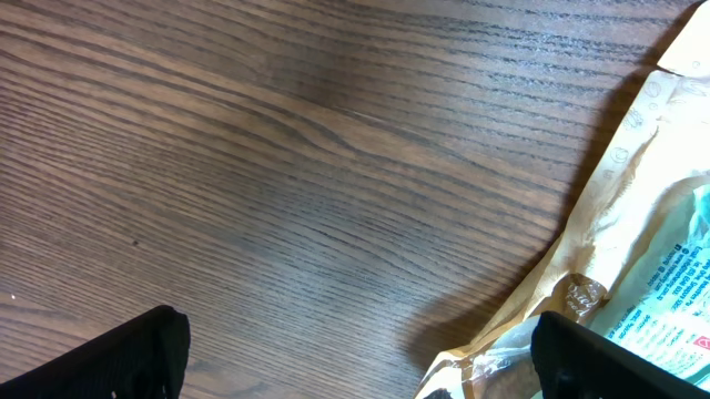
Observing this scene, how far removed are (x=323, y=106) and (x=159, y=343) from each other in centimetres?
10.3

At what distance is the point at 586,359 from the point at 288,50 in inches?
5.44

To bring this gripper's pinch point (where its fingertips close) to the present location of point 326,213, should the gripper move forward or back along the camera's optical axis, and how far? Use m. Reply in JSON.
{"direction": "forward", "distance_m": 0.071}

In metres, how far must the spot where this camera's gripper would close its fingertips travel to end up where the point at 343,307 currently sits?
0.091

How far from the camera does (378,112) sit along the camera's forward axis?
14.7 cm

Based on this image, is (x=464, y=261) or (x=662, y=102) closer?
(x=662, y=102)

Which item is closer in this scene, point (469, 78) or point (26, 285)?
point (469, 78)

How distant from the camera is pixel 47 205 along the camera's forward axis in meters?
0.186

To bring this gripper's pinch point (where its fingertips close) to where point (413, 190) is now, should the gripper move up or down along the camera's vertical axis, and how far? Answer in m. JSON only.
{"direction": "up", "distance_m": 0.038}

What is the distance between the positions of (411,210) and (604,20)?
99mm

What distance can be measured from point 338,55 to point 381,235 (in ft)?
0.260

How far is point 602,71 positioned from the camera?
0.431 feet

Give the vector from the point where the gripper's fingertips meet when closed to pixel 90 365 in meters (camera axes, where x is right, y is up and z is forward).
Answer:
(-0.047, 0.004, -0.031)

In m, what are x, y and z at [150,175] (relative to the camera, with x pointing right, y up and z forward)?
(-0.099, 0.012, 0.172)

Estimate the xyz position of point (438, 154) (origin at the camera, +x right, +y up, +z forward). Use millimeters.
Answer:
(34, 19, 150)

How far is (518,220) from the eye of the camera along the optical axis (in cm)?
15.5

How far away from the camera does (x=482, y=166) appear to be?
149mm

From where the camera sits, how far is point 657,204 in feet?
0.414

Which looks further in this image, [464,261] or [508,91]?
[464,261]

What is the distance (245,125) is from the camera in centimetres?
15.7

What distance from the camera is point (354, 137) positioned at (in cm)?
15.2

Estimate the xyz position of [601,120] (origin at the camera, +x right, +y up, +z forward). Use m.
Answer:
(0.094, 0.031, 0.137)

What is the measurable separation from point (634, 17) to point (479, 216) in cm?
8.9

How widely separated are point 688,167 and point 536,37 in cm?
7.0

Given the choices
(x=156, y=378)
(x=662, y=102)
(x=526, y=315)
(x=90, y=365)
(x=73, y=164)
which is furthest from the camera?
(x=73, y=164)

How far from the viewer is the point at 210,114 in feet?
0.515

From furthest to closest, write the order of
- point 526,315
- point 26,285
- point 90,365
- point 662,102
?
point 26,285, point 526,315, point 662,102, point 90,365
